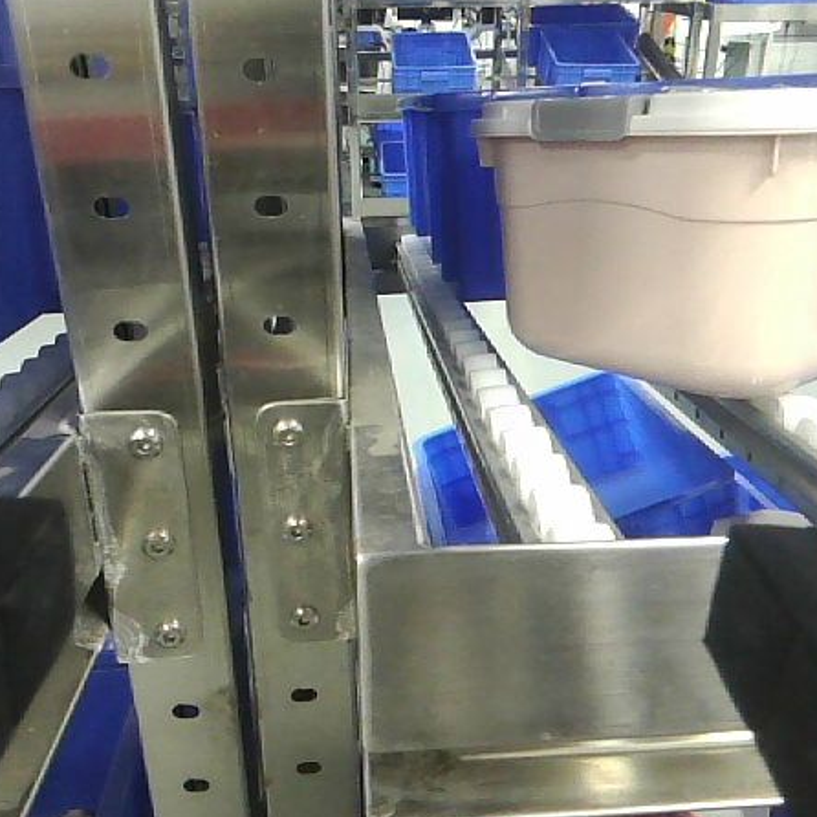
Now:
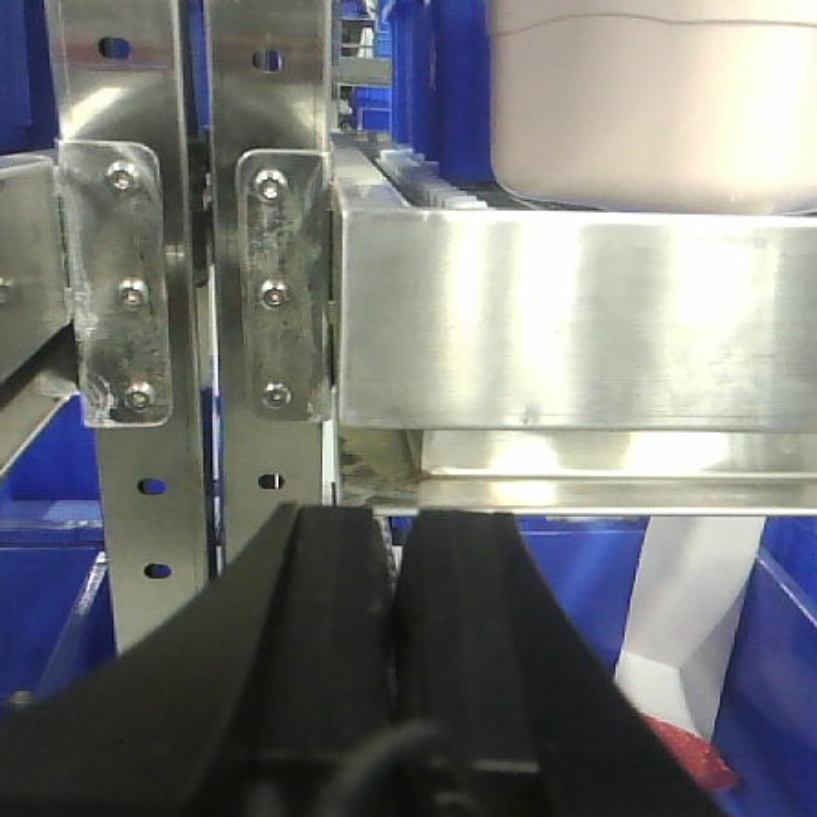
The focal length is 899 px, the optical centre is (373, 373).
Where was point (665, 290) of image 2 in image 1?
[684, 609]
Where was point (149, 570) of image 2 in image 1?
[189, 785]
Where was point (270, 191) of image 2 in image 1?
[288, 439]
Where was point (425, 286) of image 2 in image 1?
[442, 621]
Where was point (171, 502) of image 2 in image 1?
[205, 724]
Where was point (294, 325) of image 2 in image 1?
[318, 554]
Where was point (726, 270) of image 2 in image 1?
hidden
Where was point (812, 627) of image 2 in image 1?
out of view
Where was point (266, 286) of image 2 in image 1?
[289, 522]
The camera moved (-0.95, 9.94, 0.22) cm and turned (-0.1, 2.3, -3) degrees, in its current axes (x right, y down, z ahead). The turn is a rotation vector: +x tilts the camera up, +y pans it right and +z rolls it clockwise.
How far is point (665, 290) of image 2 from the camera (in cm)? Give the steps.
Same point in image 1: (684, 609)
Lens distortion: small
Without the rotation = (684, 609) rotated by (0.1, -2.3, 3) degrees = (632, 619)
Disparity in y = 619 - 290 = 329 px
Pixels from centre = 619 - 373 = 246 px
Depth = (focal length · move down - pixels from centre · move ahead) / disparity = (899 · 9.94 - 246 · 0.22) / 329 = (8936.06 - 54.12) / 329 = 8881.94 / 329 = 27.0 cm
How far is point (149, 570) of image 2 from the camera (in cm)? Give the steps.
Same point in image 1: (189, 785)
Lens distortion: small
Without the rotation = (189, 785) rotated by (0.1, -2.3, 3) degrees = (130, 776)
Disparity in y = 776 - 570 = 206 px
Pixels from centre = 776 - 373 = 403 px
Depth = (focal length · move down - pixels from centre · move ahead) / disparity = (899 · 9.94 - 403 · 0.22) / 206 = (8936.06 - 88.66) / 206 = 8847.4 / 206 = 42.9 cm
